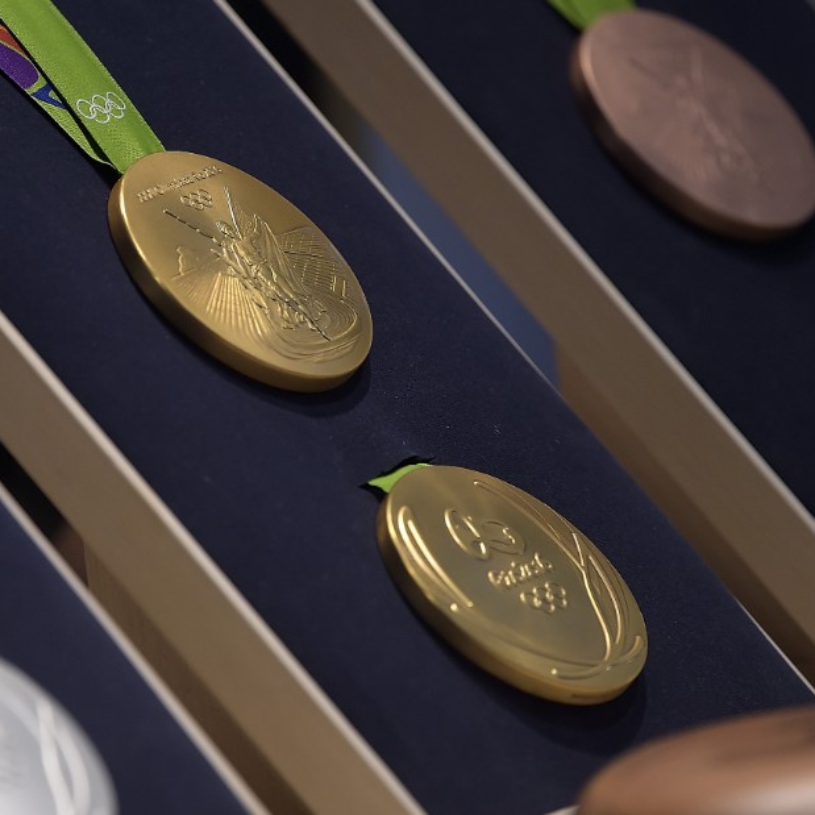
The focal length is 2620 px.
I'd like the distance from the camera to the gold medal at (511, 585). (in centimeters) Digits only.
71.3
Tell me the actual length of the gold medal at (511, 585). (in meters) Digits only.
0.083
